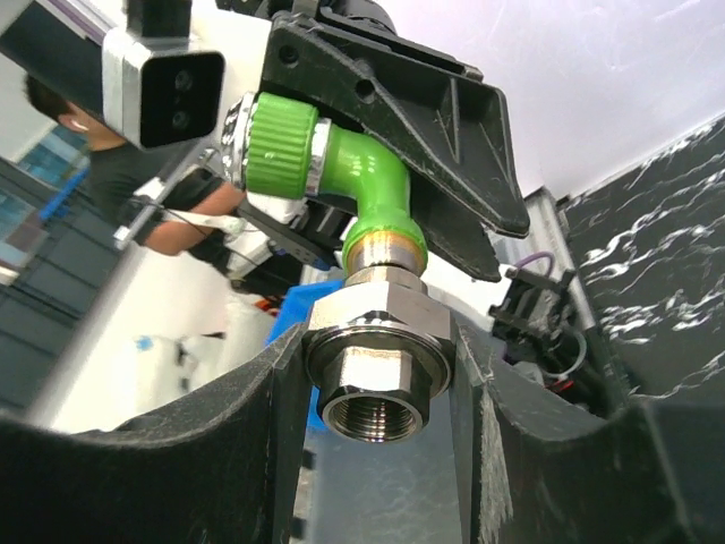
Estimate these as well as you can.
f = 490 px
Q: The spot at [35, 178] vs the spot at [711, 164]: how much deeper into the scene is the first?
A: 206.5 cm
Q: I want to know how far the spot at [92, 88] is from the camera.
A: 81.9 cm
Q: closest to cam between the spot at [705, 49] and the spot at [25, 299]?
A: the spot at [705, 49]
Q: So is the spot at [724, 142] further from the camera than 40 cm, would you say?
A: yes
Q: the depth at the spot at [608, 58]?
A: 62.5 cm
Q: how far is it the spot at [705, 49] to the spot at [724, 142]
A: 12.8 cm
